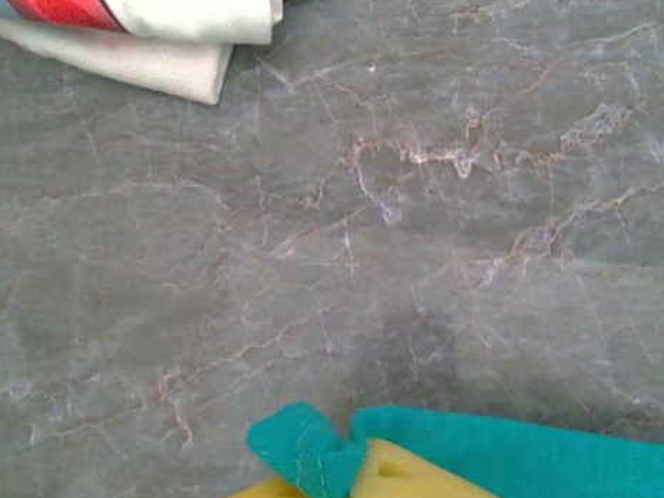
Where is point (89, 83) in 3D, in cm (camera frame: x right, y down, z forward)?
(-7.9, -5.3, 18.4)

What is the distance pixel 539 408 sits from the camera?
15.0cm

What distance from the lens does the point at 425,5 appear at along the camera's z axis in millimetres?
175

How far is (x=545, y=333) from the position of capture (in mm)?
153

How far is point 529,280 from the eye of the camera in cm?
15.6

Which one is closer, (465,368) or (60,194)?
(465,368)

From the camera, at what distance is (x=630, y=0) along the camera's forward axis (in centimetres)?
16.7

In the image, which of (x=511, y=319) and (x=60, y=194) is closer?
(x=511, y=319)

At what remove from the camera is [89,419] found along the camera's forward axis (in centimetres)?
16.5

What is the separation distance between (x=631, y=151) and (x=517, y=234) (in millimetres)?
40

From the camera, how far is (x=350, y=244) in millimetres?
164

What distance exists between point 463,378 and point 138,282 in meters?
0.10

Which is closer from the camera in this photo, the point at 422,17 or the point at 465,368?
the point at 465,368

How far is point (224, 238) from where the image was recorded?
170 millimetres

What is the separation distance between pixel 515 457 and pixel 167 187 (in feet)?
0.41

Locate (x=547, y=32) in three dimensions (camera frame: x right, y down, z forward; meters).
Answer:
(0.064, -0.064, 0.168)

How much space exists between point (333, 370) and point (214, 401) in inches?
1.41

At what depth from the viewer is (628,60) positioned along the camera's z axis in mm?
164

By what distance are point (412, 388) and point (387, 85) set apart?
90 mm

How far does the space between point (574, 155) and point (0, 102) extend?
182mm

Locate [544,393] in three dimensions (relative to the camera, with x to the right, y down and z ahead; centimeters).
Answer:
(5.7, 3.9, 15.0)
